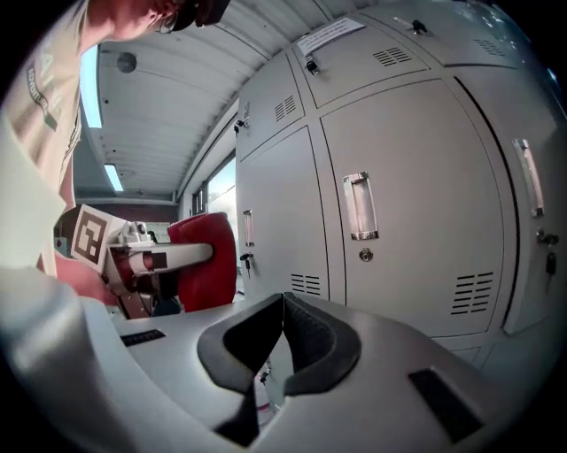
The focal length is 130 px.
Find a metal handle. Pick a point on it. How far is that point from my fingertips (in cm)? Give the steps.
Where the fingertips would meet: pixel (276, 289), depth ~ 10.7 cm
Metal handle: pixel (363, 222), depth ~ 18.9 cm
Forward = object depth - fingertip depth = 18.9 - 10.7 = 8.2 cm
Right of the fingertips ~ 12.9 cm
Down from the fingertips ~ -6.0 cm
Distance = sqrt(forward**2 + right**2 + down**2) = sqrt(8.2**2 + 12.9**2 + (-6.0)**2) = 16.4 cm
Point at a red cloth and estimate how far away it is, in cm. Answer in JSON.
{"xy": [207, 285], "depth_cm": 14.1}
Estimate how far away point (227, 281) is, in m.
0.15
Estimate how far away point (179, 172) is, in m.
2.56
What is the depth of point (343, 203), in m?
0.21
